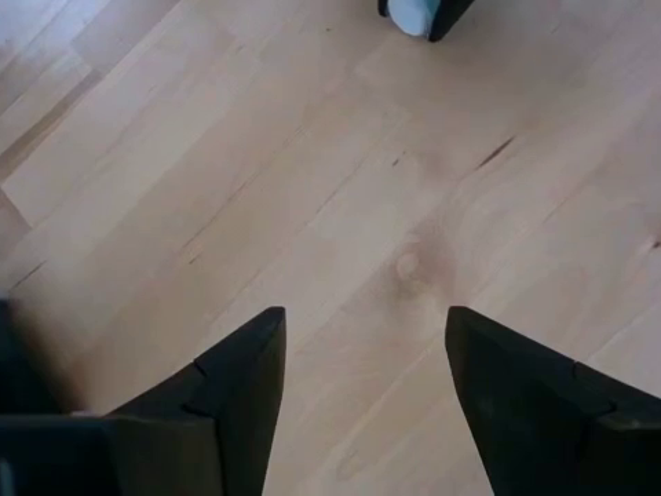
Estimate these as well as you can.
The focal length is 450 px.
I need to know: is the point at x=190, y=272 nearer the camera than the point at x=503, y=317 is?
(A) Yes
(B) No
B
I need to know: is the point at x=559, y=240 nearer the camera than the point at x=164, y=301 is?
(A) No
(B) Yes
B
Please report the distance between the lens and the point at x=294, y=368.
(A) 52cm
(B) 16cm
(C) 24cm
(D) 35cm
C
What's the spatial distance between the point at x=190, y=272 and the point at x=559, y=240?
(A) 41cm
(B) 20cm
B
